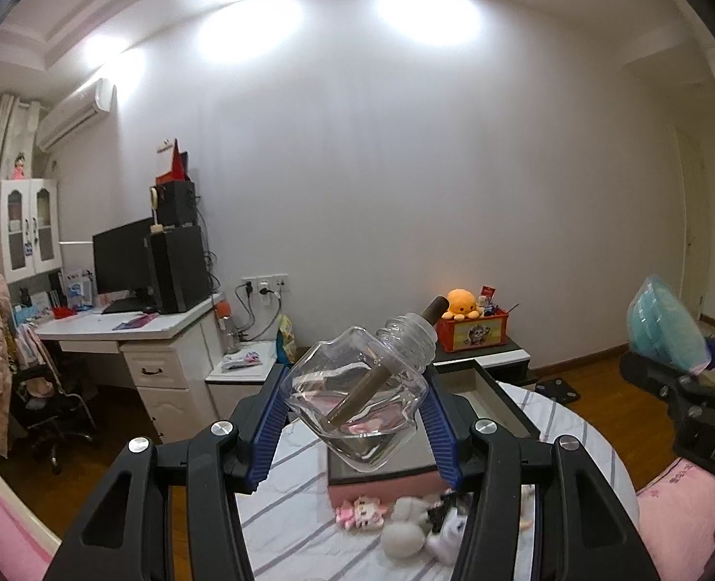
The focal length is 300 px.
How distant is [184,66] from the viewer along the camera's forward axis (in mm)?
1122

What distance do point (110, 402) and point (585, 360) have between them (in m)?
3.479

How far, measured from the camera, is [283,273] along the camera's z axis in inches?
56.15

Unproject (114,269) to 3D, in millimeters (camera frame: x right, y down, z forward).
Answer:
(-1321, -120, 1210)

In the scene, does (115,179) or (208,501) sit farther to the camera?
(115,179)

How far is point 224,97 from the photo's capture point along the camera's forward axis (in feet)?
3.929

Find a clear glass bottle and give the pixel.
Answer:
(357, 400)

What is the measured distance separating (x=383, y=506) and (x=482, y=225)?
1401 millimetres

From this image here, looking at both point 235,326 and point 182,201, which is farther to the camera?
point 235,326

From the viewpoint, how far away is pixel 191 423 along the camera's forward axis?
1024mm

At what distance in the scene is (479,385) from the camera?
491 mm

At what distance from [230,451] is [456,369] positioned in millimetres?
513

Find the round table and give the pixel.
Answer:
(606, 456)

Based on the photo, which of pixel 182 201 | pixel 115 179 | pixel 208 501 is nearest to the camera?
pixel 208 501

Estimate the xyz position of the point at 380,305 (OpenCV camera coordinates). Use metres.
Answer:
(0.116, 0.074, 1.478)

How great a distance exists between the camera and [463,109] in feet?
4.112

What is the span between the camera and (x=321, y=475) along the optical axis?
345 millimetres

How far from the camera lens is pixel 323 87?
47.73 inches

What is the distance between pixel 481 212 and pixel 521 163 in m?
0.396
